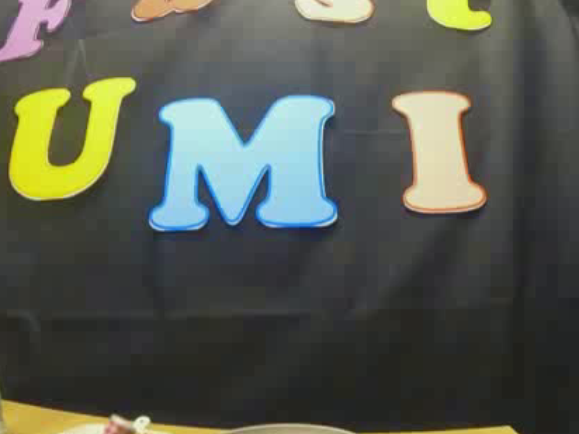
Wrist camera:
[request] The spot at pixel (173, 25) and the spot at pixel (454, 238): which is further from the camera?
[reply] the spot at pixel (173, 25)
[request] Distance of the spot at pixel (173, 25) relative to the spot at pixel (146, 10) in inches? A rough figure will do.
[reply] approximately 4 inches
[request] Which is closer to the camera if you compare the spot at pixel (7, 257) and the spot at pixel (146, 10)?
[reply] the spot at pixel (7, 257)
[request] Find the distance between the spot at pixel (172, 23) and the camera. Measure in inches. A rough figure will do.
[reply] approximately 37 inches
